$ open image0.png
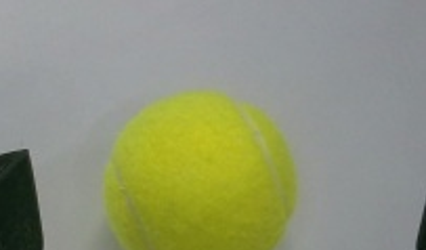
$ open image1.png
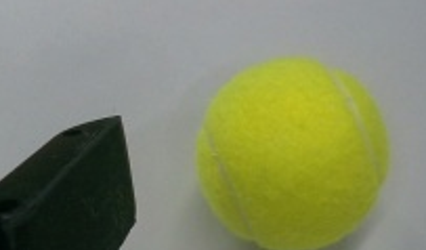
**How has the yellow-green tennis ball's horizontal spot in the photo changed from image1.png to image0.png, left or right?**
left

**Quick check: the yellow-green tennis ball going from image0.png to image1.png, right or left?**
right

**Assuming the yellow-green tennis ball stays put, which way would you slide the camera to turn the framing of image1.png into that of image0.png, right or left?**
right

